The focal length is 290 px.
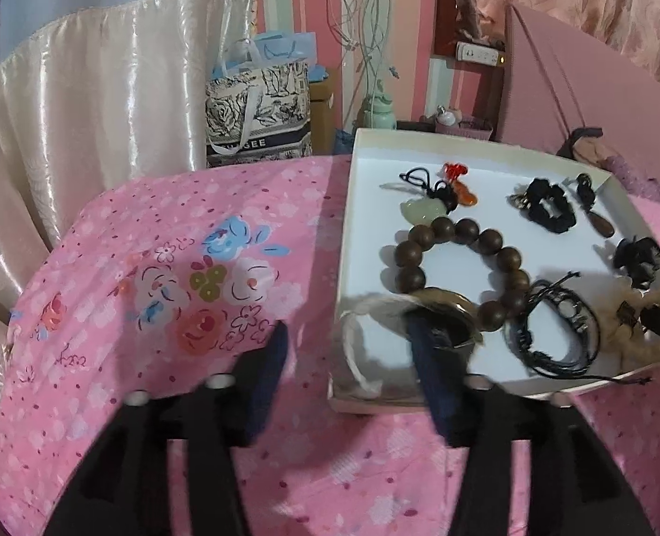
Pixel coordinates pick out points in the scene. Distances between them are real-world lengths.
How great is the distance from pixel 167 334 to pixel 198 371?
2.8 centimetres

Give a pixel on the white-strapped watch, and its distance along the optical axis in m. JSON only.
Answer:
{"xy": [363, 332], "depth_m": 0.168}

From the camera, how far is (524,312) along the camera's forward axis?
154mm

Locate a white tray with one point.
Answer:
[346, 256]

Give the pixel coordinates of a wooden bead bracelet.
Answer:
[457, 275]

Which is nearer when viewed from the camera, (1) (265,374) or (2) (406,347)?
(1) (265,374)

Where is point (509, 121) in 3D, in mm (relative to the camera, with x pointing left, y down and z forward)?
(-569, -467, 716)

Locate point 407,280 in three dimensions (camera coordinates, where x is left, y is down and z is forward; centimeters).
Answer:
(-4.6, 0.7, 16.9)

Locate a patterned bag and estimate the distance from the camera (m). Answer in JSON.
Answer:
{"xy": [259, 114], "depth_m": 0.508}

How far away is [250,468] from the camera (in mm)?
119

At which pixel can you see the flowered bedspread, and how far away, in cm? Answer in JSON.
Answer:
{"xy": [159, 294], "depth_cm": 16.1}

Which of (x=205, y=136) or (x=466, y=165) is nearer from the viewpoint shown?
(x=466, y=165)

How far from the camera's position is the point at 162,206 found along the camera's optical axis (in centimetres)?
24.8

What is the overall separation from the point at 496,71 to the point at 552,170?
763 millimetres

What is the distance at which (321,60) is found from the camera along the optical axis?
30.00 inches

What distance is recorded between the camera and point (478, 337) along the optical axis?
0.443 feet

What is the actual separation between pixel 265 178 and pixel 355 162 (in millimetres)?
83

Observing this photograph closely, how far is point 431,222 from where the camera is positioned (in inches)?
7.88

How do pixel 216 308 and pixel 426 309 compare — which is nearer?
pixel 426 309

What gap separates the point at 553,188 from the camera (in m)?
0.221

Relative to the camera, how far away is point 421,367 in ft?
0.315

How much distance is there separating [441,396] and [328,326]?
0.328 ft
